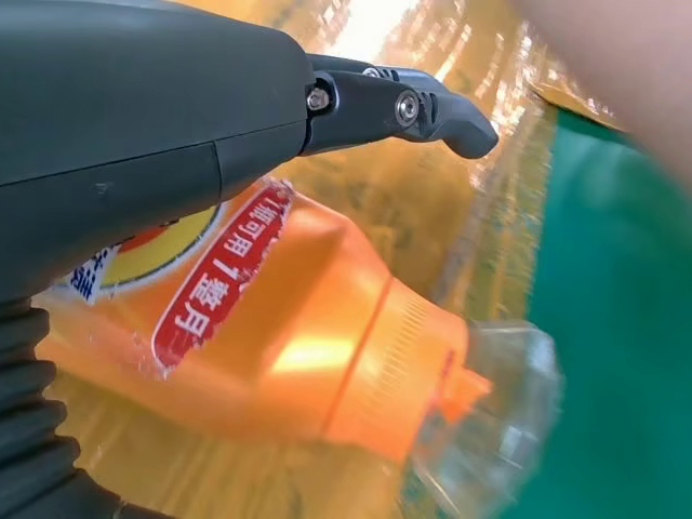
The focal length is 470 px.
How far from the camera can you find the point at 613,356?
0.181 metres

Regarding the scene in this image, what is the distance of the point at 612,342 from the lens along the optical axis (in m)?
0.183

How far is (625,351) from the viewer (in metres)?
0.183

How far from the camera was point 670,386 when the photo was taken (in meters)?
0.180

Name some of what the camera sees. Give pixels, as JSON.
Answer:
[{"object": "orange bottle", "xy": [256, 323]}]
